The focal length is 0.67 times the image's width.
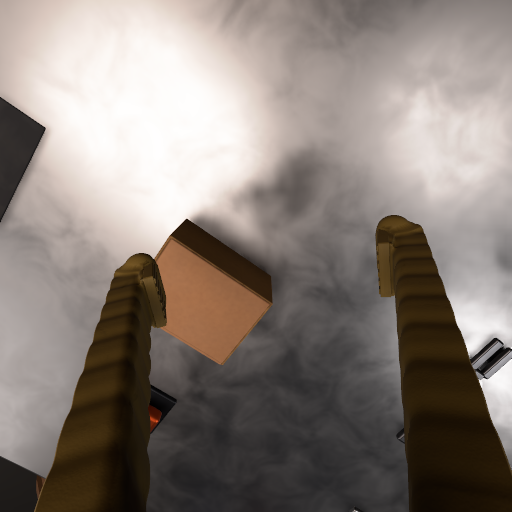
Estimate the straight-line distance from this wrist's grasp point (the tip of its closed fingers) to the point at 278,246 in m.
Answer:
0.17

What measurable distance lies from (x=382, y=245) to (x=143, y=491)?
0.15 metres

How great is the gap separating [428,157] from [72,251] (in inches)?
16.26

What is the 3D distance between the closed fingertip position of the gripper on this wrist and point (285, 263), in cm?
17.8

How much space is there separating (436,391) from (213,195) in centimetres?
33.0

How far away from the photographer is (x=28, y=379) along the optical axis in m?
0.47

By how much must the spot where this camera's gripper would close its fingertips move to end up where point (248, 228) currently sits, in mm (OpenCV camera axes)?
(-16, -36, 163)

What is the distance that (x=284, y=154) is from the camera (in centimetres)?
37.1

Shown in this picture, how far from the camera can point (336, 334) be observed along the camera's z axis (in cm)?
43.8

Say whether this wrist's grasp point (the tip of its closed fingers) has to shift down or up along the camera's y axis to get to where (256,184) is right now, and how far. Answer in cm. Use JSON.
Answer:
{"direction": "up", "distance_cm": 8.3}

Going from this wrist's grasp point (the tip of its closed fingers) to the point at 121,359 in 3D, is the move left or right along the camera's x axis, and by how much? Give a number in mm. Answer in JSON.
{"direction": "left", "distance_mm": 55}

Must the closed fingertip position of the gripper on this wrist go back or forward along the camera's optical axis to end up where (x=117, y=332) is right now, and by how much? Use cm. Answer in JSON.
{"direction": "back", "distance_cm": 9.1}

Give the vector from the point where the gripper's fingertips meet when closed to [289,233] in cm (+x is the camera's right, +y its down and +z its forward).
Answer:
(3.1, -3.0, 16.4)

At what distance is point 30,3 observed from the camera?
0.33 metres

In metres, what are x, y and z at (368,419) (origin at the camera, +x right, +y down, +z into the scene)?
(0.155, 0.225, 0.479)

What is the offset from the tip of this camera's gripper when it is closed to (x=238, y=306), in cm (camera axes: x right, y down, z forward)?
(-2.4, 4.5, 10.8)

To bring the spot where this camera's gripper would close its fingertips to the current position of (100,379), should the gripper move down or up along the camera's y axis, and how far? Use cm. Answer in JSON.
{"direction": "down", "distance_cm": 3.5}

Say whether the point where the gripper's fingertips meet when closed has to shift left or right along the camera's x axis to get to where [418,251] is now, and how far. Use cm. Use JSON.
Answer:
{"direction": "right", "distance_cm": 7.3}

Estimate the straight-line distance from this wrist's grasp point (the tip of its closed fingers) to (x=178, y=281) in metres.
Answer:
0.13

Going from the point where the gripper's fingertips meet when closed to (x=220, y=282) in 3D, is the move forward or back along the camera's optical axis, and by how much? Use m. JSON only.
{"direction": "forward", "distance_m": 0.101}
